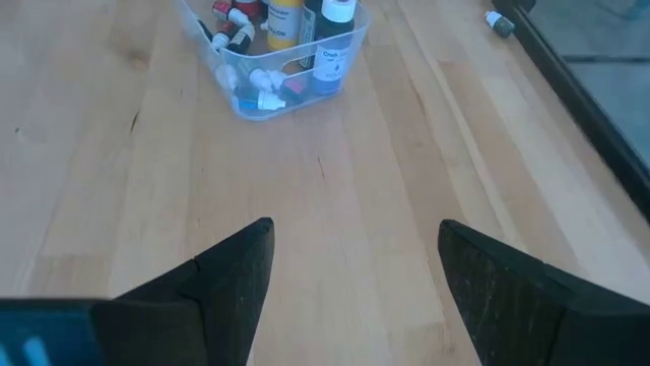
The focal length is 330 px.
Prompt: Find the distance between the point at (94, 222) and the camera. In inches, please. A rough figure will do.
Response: 10 in

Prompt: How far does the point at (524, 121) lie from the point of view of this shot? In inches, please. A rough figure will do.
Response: 15 in

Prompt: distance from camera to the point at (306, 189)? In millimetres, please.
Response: 285 mm

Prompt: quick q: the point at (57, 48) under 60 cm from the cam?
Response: Yes

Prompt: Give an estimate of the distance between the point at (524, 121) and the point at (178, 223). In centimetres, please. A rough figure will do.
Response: 38 cm

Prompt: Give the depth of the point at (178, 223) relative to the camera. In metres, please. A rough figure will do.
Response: 0.25 m

